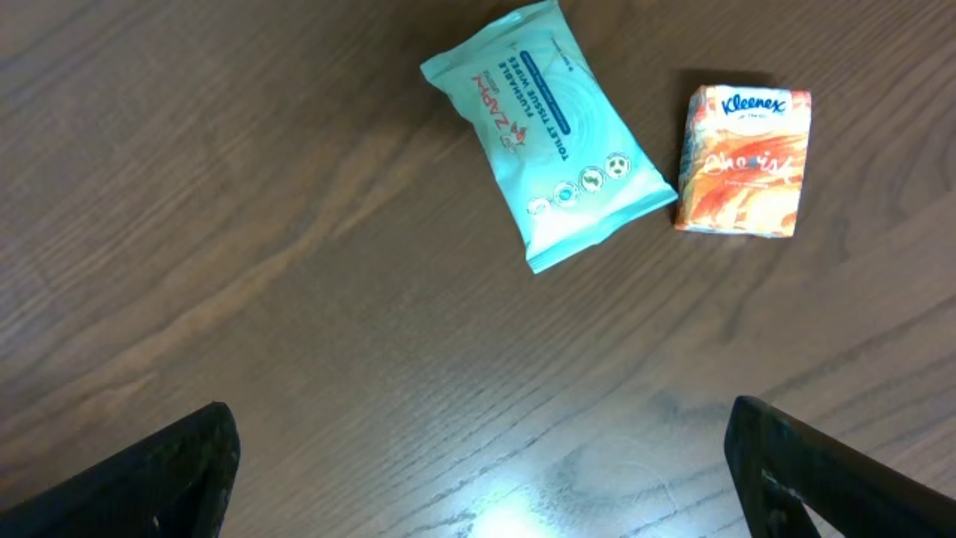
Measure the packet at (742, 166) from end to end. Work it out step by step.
Physical size ≈ 7.1 cm
Edge pixels: (737, 231), (750, 89)
Apparent size = sqrt((750 - 737)^2 + (231 - 89)^2) = 143 px
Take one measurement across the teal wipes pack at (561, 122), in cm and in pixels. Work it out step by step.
Physical size ≈ 6.8 cm
Edge pixels: (491, 163), (606, 98)
Apparent size = sqrt((606 - 491)^2 + (163 - 98)^2) = 132 px
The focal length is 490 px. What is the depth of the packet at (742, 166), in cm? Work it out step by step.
Depth = focal length * physical size / apparent size = 490 * 7.1 / 143 = 24.3 cm
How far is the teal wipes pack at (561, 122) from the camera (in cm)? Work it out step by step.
Depth = focal length * physical size / apparent size = 490 * 6.8 / 132 = 25.2 cm
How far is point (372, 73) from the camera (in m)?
0.290
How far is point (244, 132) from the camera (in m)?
0.297
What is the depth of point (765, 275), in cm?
26.5
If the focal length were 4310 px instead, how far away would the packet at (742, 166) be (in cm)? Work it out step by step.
Depth = focal length * physical size / apparent size = 4310 * 7.1 / 143 = 214.0 cm
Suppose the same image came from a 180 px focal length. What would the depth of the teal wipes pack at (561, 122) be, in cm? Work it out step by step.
Depth = focal length * physical size / apparent size = 180 * 6.8 / 132 = 9.3 cm
